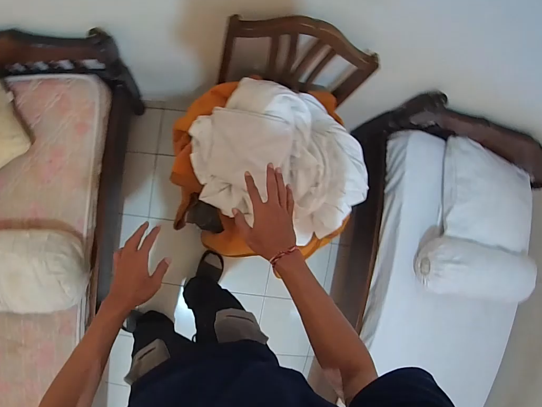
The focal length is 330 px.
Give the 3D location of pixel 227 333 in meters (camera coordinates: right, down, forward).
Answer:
(-0.084, 0.275, 0.649)

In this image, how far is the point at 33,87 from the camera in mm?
837

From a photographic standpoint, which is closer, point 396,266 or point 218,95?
point 218,95

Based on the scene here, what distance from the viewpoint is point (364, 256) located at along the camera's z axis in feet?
4.084

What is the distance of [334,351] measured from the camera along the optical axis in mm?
474

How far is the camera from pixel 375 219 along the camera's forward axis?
1.220 metres

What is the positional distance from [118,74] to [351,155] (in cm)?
78.8

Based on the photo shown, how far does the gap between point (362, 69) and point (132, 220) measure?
1.197 m

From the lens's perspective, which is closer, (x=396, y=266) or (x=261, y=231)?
(x=261, y=231)

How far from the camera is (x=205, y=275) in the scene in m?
1.520

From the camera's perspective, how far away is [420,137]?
1154 mm

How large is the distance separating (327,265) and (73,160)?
123.4 centimetres

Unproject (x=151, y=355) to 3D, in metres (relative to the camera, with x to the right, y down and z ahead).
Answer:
(-0.266, 0.358, 0.661)

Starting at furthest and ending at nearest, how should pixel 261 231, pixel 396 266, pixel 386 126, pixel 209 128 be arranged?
pixel 386 126 → pixel 396 266 → pixel 209 128 → pixel 261 231

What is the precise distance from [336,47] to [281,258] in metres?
0.509

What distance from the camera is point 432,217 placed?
1.132 m

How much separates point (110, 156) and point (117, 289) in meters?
0.673

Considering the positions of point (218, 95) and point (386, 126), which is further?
point (386, 126)

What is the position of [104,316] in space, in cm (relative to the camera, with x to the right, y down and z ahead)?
(-26.8, 18.6, 46.0)

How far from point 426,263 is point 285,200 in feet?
2.249

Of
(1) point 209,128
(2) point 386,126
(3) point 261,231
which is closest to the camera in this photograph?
(3) point 261,231

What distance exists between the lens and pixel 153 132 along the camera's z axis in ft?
4.687

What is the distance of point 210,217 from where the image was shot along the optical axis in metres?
1.027
